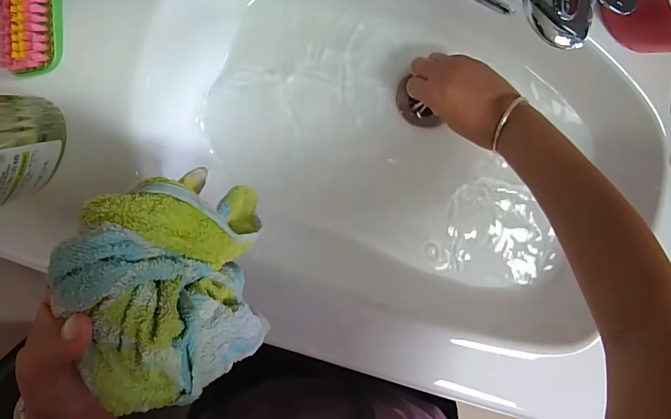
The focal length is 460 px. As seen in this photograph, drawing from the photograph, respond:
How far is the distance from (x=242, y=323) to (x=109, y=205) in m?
0.116

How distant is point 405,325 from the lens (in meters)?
0.435

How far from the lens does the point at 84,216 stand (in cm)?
17.0

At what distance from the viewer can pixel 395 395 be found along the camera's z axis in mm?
385

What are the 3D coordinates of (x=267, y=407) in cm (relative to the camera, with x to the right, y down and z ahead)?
(-5.6, 17.0, 36.3)

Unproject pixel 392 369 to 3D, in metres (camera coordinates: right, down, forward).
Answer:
(0.055, 0.144, 0.399)

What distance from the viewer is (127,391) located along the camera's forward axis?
0.190m

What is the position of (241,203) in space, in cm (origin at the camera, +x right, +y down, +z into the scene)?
(-6.6, -0.4, 31.9)

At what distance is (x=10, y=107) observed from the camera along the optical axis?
0.894 feet

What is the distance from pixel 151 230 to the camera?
0.179 metres

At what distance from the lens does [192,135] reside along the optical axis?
405 mm

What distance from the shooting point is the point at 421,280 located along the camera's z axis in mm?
468

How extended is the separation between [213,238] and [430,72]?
0.909 feet

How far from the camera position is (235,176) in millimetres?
448
